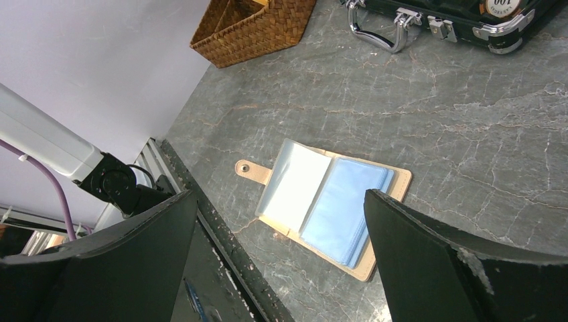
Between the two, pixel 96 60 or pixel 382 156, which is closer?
pixel 382 156

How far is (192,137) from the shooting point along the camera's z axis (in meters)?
0.59

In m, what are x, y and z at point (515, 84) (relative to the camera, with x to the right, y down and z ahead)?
(0.186, -0.062, 0.229)

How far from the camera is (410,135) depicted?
272mm

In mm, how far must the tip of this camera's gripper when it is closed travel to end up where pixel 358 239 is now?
134

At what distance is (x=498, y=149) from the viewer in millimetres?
219

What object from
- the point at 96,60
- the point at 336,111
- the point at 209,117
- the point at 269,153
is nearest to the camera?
the point at 336,111

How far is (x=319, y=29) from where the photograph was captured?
0.44 meters

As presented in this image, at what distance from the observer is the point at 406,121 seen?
0.924ft

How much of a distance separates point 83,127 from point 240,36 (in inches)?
17.61

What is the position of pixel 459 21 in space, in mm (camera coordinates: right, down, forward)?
(149, -119, 242)

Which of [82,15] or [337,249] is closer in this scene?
[337,249]

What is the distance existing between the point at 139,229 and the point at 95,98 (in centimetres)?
70.1

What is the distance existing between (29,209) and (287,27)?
715mm

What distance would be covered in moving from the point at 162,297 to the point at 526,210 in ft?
0.74

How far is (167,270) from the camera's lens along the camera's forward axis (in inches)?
4.36

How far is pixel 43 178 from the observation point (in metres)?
0.66

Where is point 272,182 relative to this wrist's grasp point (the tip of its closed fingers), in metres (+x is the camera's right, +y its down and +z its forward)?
(-0.010, 0.005, 0.177)

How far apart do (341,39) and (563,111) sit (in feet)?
0.86

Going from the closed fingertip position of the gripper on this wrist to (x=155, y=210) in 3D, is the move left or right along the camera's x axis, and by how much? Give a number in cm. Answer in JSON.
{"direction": "left", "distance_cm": 4.7}

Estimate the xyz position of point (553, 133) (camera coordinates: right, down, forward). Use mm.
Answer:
(189, -20, 200)

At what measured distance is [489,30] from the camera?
222 millimetres

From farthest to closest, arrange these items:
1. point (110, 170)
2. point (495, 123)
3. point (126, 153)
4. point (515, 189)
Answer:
point (126, 153), point (110, 170), point (495, 123), point (515, 189)

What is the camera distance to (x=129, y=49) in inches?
25.66

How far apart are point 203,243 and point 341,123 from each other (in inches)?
10.00

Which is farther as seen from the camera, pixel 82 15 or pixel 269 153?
pixel 82 15

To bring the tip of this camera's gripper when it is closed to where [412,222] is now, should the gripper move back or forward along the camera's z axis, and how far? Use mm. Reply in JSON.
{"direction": "back", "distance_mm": 52}
